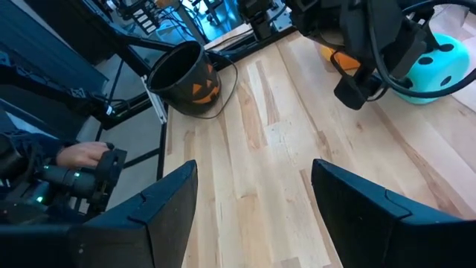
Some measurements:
How far apart are the jaw tips and the teal die?

37.8 cm

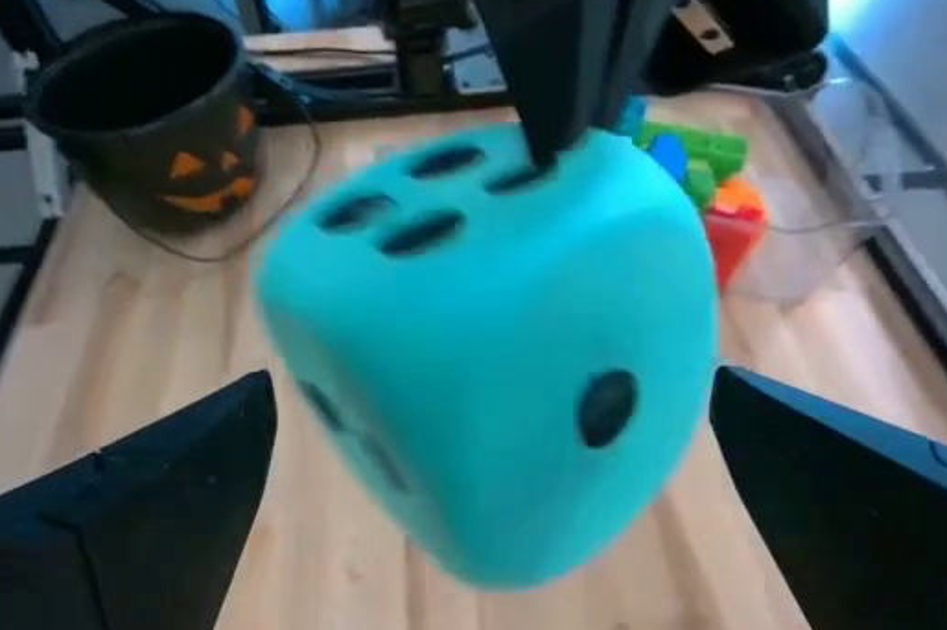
How far apart are the jaw tips and the teal die @ (x=485, y=286)?

2.2 cm

